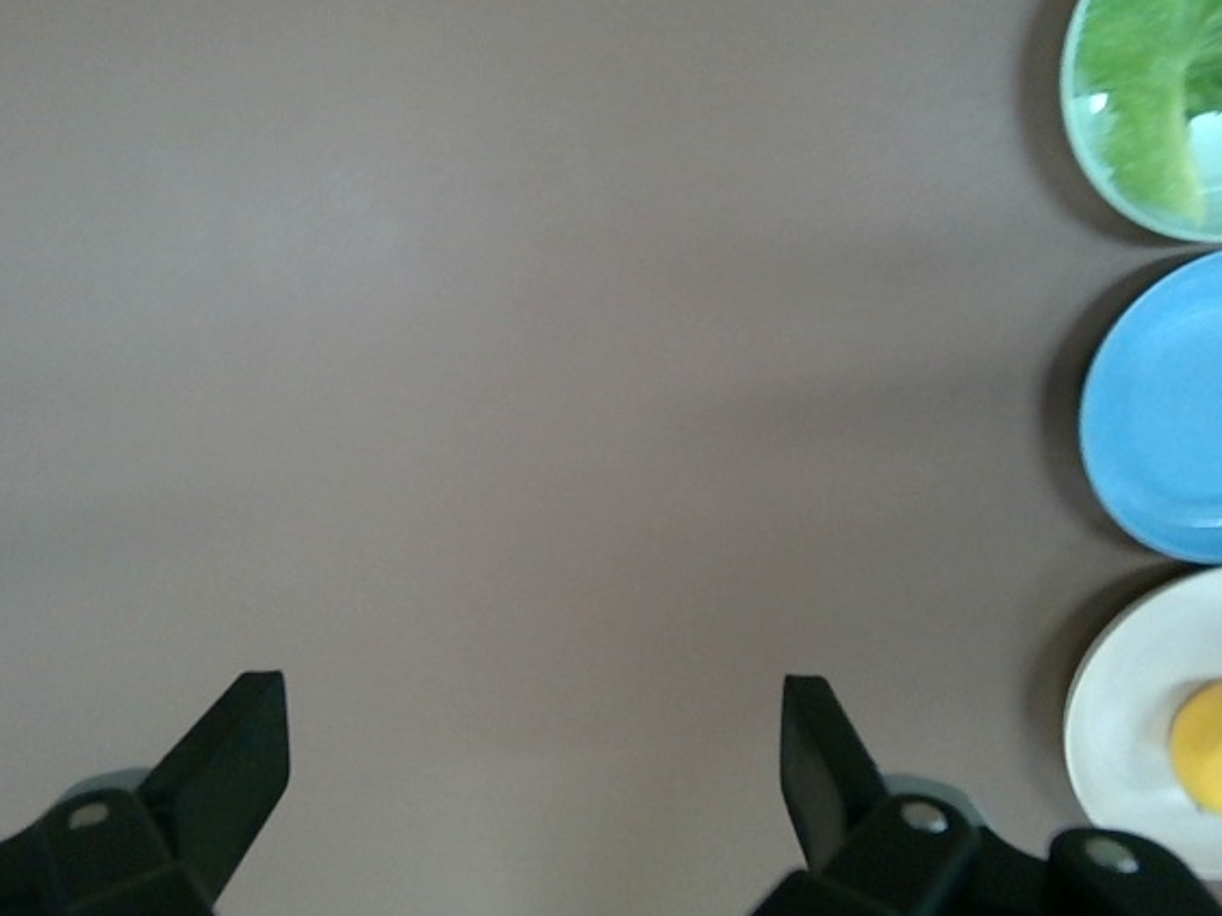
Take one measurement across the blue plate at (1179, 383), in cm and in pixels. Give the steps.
True span ≈ 18.1 cm
Opposite edges: (1176, 272), (1176, 556)
Apparent span = 556 − 272 = 284 px
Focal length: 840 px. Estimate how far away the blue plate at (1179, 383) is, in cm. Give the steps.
Distance from the camera = focal length × true span ÷ apparent span = 840 × 18.1 ÷ 284 = 53.5 cm
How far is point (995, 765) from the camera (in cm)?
58.4
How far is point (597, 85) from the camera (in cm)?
50.2
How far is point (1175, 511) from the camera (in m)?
0.53
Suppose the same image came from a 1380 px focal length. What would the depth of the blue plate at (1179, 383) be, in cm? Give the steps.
Distance from the camera = focal length × true span ÷ apparent span = 1380 × 18.1 ÷ 284 = 88.0 cm
